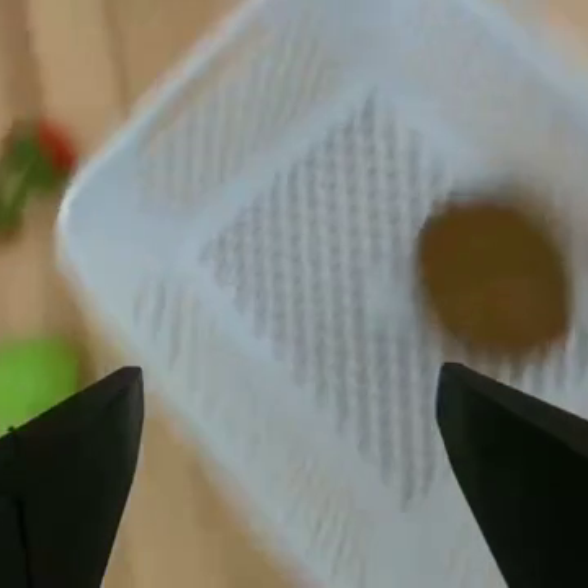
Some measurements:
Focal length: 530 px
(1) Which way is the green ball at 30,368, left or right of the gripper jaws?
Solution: Aligning the TCP with the green ball at 30,368 requires a shift to the left.
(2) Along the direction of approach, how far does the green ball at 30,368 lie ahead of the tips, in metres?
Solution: To be level with the green ball at 30,368, the gripper must still advance 0.117 m.
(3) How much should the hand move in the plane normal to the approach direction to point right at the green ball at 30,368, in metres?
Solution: The in-plane displacement from the gripper axis to the green ball at 30,368 amounts to 0.105 m left and 0.059 m down.
